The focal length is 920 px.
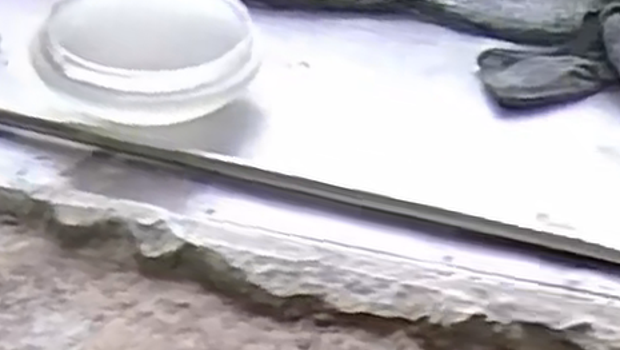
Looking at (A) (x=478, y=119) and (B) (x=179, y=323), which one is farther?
(A) (x=478, y=119)

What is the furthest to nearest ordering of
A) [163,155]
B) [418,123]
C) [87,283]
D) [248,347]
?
[418,123] → [163,155] → [87,283] → [248,347]

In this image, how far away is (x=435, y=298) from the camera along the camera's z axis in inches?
24.18

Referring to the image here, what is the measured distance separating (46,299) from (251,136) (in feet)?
0.752

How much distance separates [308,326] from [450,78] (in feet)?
1.103

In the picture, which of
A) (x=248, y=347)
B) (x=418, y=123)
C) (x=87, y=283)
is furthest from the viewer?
(x=418, y=123)

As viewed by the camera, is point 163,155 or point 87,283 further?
point 163,155

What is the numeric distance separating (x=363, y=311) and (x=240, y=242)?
0.368 feet

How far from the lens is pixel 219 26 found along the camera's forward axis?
0.851m

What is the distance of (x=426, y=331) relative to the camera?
0.605 metres

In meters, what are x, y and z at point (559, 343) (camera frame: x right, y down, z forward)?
(0.159, 0.108, 0.585)

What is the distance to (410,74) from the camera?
0.883 metres

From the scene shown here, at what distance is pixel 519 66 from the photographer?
0.829 metres

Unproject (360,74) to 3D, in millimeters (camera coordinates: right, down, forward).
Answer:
(50, -99, 898)

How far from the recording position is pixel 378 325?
2.027ft

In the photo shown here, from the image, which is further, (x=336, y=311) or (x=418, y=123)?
(x=418, y=123)

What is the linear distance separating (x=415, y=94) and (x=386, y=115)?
0.117ft

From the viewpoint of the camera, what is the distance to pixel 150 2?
876mm

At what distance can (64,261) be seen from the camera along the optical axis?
706 millimetres

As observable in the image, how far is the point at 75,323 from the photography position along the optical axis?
0.650 m

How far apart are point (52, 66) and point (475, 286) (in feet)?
1.301

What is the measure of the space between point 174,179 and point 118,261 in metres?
0.101

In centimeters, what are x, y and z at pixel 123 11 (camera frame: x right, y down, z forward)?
(-17.8, -15.5, 87.4)
